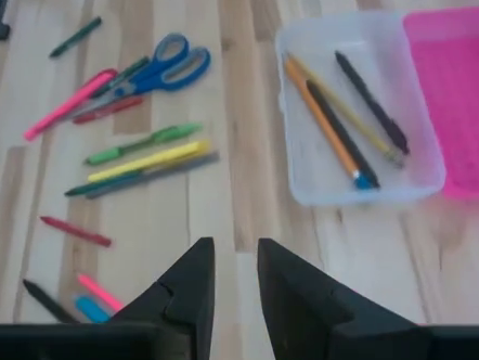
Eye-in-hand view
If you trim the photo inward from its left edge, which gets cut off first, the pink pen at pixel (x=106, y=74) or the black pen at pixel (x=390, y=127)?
The pink pen
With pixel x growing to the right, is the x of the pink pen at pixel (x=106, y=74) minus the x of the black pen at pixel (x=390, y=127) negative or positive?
Negative
